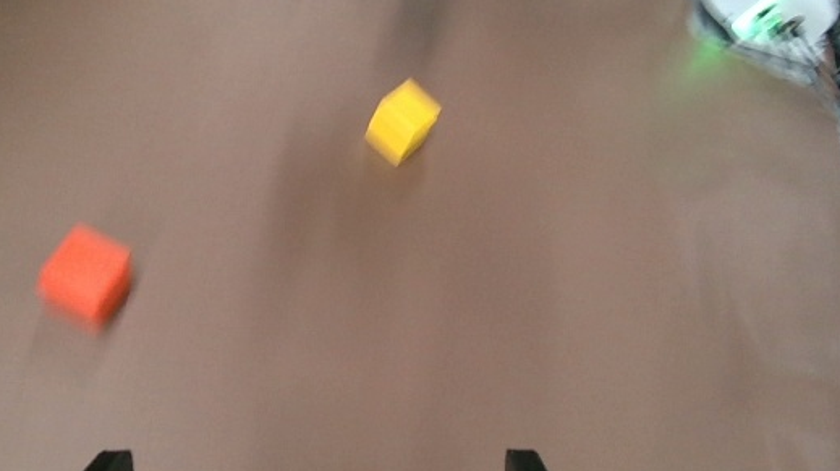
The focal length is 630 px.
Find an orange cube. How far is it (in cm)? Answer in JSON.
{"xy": [84, 277], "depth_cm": 49.0}
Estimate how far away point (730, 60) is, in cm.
96.8
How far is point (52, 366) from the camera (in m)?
0.496
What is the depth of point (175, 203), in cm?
59.3
